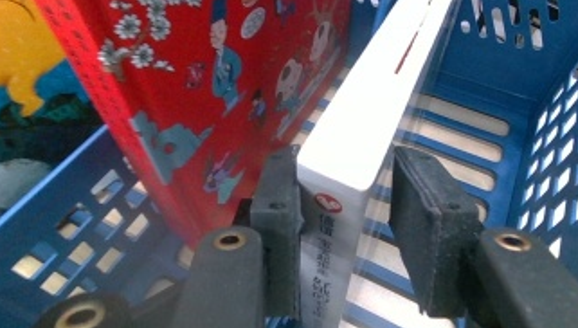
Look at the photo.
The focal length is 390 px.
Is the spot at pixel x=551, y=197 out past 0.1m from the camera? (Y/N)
Y
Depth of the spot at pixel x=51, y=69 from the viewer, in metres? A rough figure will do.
~0.18m
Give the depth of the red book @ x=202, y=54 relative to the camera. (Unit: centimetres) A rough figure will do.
~14cm
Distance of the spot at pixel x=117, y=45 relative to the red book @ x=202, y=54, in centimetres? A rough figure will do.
~4cm
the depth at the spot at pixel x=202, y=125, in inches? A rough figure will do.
~6in
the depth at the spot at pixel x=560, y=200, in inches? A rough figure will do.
~6in
